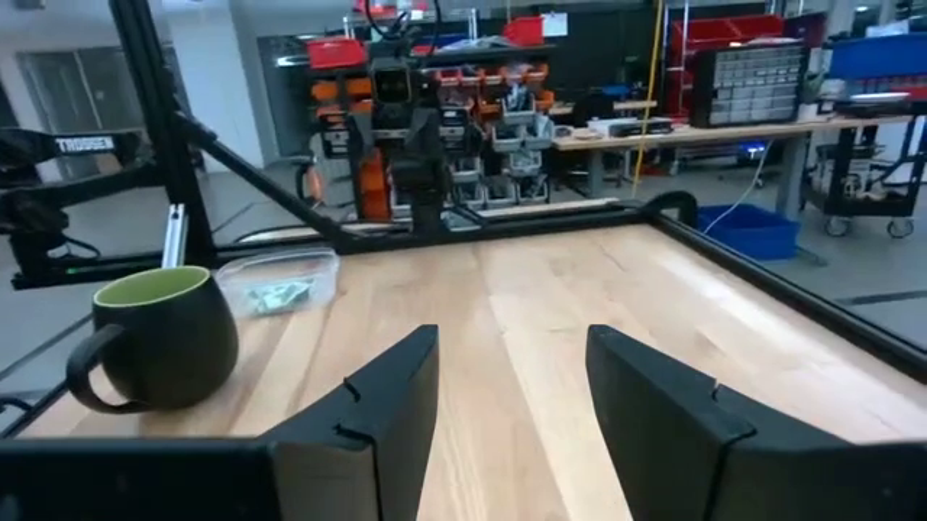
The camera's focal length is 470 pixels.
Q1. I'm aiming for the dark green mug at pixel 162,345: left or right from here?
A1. left

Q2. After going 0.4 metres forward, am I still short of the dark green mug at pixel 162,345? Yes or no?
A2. no

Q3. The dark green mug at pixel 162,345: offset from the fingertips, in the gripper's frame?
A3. 0.218 metres to the left, 0.109 metres down, 0.181 metres forward

